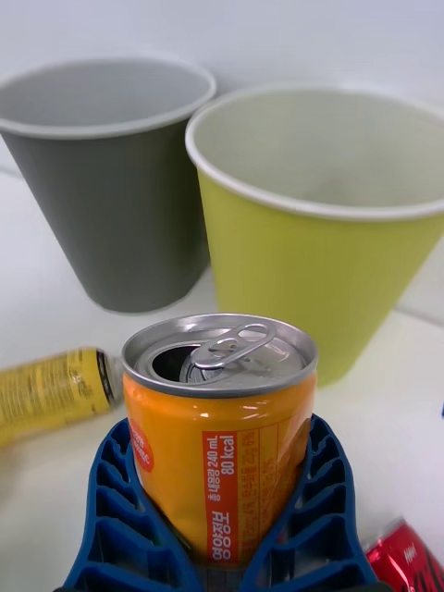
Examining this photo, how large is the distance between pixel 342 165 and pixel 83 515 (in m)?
0.387

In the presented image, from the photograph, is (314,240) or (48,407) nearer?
(314,240)

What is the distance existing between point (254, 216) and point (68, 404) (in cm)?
22.7

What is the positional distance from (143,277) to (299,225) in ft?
0.743

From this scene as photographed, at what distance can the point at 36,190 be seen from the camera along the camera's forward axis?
12.43 inches

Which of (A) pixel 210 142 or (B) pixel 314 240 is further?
(A) pixel 210 142

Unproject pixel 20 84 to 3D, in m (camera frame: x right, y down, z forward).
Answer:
(-0.196, -0.208, 0.351)

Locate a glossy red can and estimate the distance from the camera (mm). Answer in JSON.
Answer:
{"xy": [406, 560], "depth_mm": 231}

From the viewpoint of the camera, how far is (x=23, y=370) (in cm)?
31.6

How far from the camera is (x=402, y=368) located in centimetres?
39.1

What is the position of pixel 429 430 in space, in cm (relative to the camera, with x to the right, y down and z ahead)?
(19.9, 12.8, 34.3)

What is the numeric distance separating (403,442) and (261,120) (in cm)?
32.4

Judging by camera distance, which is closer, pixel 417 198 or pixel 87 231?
pixel 417 198

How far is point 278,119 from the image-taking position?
0.329 m

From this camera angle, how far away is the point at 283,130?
336 mm

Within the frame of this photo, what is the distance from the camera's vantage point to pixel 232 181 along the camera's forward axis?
21.1 centimetres

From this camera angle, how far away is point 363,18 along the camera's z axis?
280mm

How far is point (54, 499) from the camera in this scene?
302 millimetres
